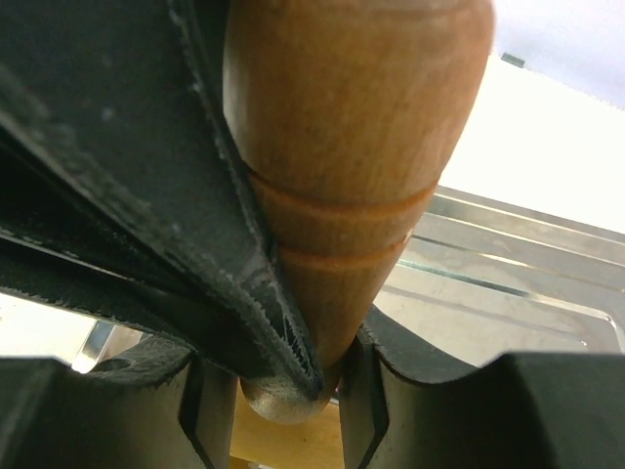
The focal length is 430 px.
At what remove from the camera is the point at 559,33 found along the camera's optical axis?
17.46 inches

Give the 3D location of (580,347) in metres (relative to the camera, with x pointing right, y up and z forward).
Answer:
(0.153, -0.065, 0.246)

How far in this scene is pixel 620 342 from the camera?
254mm

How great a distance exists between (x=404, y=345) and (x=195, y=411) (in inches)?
1.66

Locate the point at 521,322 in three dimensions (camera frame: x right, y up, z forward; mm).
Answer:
(121, -51, 249)

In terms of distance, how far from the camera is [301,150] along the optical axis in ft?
0.162

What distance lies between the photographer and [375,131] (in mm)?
47

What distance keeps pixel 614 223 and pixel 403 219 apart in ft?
1.091

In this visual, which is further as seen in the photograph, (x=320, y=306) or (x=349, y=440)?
(x=349, y=440)

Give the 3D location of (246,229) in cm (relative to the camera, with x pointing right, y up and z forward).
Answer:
(-0.8, 0.1, 5.2)

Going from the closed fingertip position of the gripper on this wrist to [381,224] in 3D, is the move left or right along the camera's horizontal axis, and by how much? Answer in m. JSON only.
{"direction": "right", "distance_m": 0.019}

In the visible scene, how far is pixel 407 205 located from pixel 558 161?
1.155ft

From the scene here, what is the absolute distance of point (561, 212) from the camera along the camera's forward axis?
1.033ft

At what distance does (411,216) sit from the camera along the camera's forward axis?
0.202ft

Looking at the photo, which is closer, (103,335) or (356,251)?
(356,251)

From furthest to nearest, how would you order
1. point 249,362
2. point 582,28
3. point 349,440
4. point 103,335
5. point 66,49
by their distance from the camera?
point 582,28, point 103,335, point 349,440, point 249,362, point 66,49

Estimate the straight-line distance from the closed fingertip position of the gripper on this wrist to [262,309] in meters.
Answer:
0.090

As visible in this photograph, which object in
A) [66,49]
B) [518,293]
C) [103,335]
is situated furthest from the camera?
[518,293]

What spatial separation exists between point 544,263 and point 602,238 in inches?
2.28

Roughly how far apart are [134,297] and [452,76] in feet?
0.175

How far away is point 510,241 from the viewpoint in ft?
0.939

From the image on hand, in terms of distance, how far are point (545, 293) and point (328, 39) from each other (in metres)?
0.271

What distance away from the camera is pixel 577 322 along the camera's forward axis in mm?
257

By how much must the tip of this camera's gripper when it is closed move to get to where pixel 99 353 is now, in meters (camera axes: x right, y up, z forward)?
(-0.090, -0.037, 0.043)

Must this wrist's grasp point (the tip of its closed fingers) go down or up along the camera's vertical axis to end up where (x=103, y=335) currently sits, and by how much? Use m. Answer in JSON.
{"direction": "down", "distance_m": 0.030}

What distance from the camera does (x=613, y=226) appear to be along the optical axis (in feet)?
1.038

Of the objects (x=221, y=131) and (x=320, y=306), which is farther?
(x=320, y=306)
